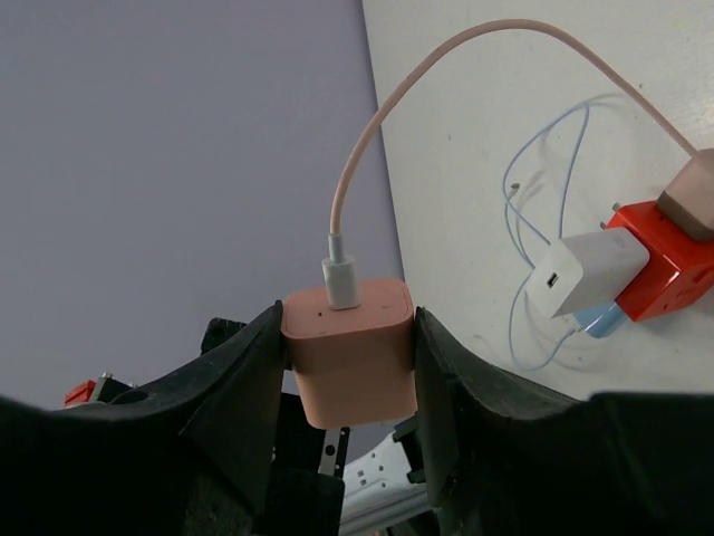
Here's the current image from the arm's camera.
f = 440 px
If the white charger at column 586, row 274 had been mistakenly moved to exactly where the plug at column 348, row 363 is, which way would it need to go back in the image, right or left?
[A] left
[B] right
B
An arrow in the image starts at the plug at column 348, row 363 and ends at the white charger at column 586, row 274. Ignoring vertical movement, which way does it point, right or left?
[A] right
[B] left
A
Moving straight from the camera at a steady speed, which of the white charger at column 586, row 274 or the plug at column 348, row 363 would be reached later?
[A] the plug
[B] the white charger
B
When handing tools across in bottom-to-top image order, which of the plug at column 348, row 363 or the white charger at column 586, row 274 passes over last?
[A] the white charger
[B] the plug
A
